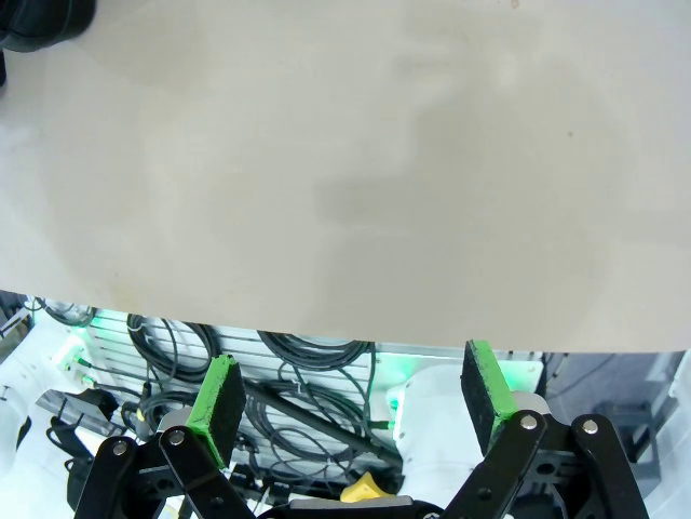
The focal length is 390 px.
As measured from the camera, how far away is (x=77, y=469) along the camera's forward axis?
1.914 m

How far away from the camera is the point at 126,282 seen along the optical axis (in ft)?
1.214

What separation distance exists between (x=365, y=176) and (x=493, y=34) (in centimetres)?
12.6

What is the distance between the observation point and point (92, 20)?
0.226m

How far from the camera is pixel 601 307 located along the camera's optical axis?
266mm

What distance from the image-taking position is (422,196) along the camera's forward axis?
0.256 m

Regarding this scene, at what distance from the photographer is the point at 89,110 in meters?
0.272

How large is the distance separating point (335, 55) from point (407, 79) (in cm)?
4.8

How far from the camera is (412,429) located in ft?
1.514

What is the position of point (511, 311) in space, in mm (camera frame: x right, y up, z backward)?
(128, -32, -287)

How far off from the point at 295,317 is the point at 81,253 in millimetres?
259

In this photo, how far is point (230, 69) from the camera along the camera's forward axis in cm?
23.6

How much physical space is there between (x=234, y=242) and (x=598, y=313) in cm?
30.2

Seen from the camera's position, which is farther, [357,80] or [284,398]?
[284,398]

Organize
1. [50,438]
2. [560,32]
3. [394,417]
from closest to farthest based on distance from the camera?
1. [560,32]
2. [394,417]
3. [50,438]

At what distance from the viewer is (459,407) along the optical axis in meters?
0.468

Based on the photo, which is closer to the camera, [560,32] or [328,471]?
[560,32]

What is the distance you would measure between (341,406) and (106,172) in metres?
0.480

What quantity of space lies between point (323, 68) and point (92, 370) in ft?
2.595

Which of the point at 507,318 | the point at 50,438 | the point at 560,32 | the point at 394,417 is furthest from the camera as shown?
the point at 50,438

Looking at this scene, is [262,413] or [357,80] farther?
[262,413]

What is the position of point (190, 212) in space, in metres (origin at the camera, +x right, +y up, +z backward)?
(-0.129, 0.048, -0.304)

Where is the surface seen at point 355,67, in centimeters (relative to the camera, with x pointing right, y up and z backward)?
(0.6, 12.6, -22.1)
